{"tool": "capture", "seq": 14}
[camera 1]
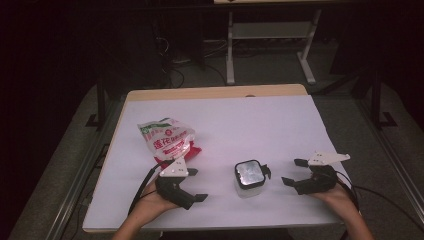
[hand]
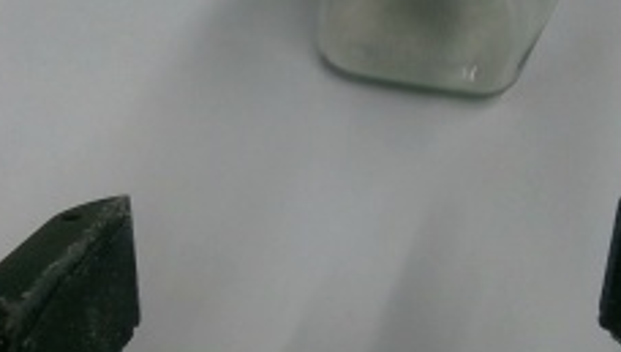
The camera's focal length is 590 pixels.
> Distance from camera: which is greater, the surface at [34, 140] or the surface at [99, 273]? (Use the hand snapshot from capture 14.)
The surface at [34, 140].
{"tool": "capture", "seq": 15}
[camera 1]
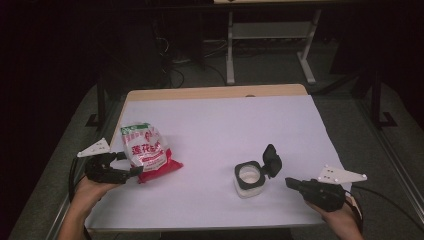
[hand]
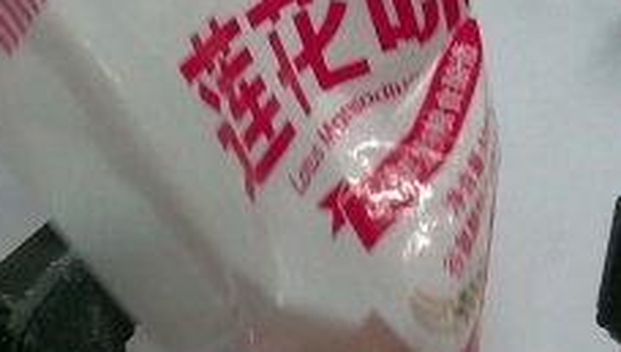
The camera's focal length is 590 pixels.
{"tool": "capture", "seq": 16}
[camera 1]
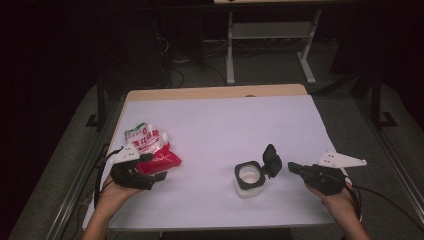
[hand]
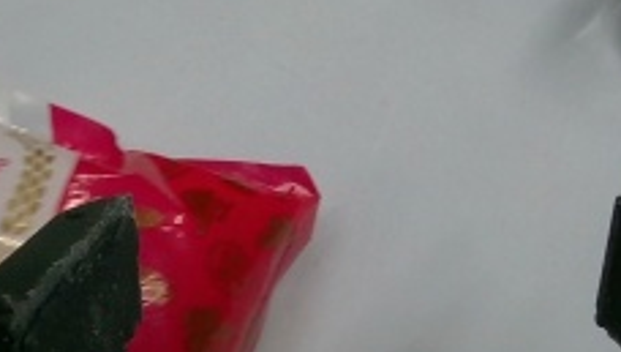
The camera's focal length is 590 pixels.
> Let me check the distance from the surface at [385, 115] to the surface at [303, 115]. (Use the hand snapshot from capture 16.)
Approximately 33 mm.
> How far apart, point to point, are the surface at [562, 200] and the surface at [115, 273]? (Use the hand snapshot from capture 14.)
Approximately 146 mm.
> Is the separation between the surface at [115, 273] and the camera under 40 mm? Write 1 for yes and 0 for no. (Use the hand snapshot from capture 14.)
0
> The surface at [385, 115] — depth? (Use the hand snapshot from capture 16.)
Approximately 241 mm.
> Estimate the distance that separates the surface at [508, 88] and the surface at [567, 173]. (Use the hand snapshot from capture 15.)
Approximately 55 mm.
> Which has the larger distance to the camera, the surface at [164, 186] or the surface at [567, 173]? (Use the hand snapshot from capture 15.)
The surface at [567, 173].
